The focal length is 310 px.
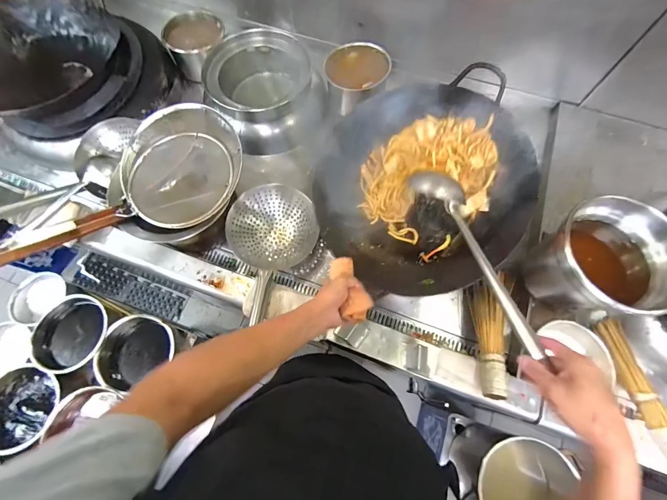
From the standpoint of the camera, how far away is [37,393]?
655 millimetres

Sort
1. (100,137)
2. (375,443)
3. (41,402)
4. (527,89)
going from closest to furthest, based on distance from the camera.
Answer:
1. (375,443)
2. (41,402)
3. (100,137)
4. (527,89)

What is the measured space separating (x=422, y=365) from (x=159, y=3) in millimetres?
1394

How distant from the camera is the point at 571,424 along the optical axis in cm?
36.8

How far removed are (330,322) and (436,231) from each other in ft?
1.08

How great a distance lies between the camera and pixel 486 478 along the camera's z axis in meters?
0.93

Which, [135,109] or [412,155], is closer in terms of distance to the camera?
[412,155]

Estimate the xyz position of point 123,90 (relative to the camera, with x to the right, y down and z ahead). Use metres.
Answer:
(-0.585, -0.445, 0.875)

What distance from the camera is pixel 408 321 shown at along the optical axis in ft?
2.59

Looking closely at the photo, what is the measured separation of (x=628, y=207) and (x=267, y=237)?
0.79 meters

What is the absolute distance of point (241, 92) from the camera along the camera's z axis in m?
1.00

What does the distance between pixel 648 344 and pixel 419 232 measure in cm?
59.5

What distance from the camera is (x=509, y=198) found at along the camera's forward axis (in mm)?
637

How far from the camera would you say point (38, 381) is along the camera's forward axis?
65.3 centimetres

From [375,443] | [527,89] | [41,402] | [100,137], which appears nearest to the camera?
[375,443]

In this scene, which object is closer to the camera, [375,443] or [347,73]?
[375,443]

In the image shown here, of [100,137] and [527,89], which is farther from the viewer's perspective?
[527,89]

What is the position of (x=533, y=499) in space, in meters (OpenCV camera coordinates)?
(0.538, 0.671, 0.844)

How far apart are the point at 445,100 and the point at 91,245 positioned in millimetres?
933

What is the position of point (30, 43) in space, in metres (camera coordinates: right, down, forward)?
(-0.824, -0.561, 0.854)

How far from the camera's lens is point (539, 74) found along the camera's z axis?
3.131 ft

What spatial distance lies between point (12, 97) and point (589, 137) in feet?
5.41

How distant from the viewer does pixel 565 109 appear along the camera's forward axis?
95.7 centimetres
